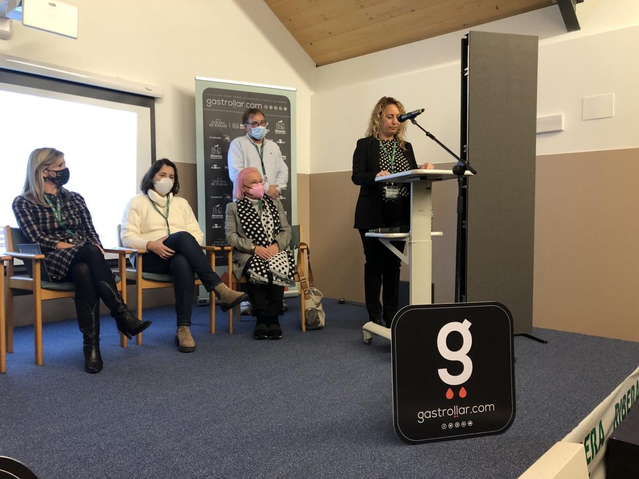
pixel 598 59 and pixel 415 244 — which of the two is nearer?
pixel 415 244

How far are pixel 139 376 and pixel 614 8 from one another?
136 inches

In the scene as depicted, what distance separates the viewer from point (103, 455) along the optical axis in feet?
4.61

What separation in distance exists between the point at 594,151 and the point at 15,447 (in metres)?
3.29

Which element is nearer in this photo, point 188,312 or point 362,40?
point 188,312

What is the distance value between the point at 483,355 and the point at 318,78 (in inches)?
154

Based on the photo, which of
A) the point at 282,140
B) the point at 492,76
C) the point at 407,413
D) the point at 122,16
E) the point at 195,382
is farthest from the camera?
the point at 282,140

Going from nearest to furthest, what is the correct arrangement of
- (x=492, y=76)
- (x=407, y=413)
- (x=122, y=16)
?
1. (x=407, y=413)
2. (x=492, y=76)
3. (x=122, y=16)

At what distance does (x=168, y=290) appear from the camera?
3.93 meters

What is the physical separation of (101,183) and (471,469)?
3119 millimetres

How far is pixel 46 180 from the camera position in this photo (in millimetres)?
2529

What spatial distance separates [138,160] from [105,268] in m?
1.50

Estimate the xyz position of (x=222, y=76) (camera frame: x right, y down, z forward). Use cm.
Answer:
(-84, -142, 418)

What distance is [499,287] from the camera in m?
2.69

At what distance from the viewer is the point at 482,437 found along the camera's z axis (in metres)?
1.52

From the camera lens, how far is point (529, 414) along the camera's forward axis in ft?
5.65

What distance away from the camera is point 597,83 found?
298cm

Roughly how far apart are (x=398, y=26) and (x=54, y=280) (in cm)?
323

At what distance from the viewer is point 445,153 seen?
12.1 feet

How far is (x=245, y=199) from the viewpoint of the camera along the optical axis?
3.04 meters

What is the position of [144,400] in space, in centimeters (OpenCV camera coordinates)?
(-68, 63, 185)

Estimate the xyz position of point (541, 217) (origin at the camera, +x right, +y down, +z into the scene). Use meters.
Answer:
(1.49, -0.15, 3.20)
